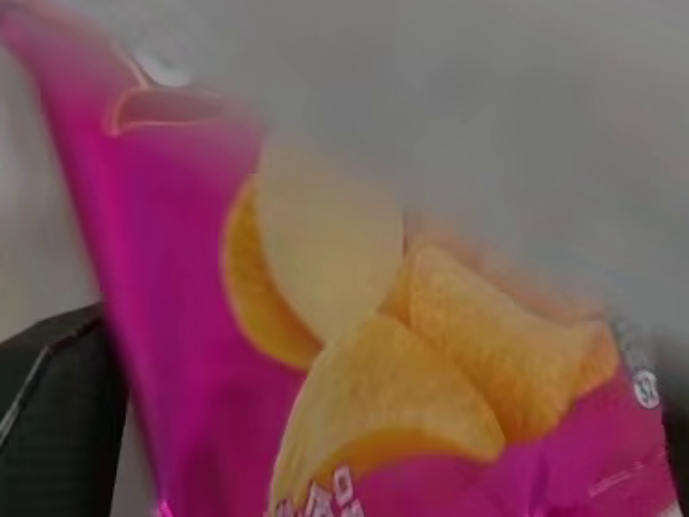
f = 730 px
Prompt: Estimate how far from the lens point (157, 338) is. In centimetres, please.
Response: 8.7 centimetres, roughly.

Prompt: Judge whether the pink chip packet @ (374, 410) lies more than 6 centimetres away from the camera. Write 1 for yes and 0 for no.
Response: 1

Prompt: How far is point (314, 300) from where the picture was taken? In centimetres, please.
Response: Looks like 10.5 centimetres.

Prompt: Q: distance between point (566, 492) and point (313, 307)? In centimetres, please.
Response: It's about 4.8 centimetres.

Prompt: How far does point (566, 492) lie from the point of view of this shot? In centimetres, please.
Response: The camera is 11.1 centimetres from point (566, 492).

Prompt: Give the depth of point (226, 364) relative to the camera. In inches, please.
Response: Its depth is about 3.7 inches.

